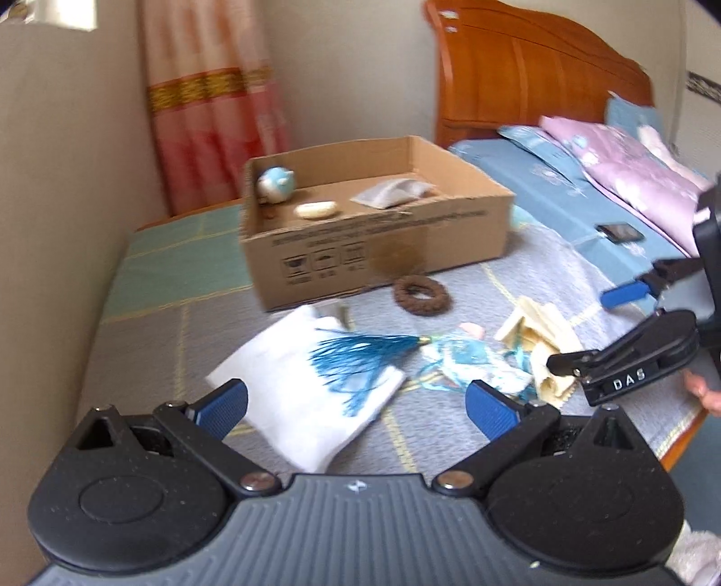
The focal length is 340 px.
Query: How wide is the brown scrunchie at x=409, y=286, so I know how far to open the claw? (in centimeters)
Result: 4.9 centimeters
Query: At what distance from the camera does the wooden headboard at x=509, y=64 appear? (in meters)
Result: 0.965 meters
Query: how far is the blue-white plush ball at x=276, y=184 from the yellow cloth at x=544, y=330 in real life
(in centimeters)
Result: 34.7 centimeters
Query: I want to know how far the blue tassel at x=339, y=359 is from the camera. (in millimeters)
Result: 226 millimeters
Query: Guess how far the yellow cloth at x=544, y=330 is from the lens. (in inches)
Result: 9.3 inches
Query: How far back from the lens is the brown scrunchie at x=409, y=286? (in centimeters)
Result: 29.8 centimeters
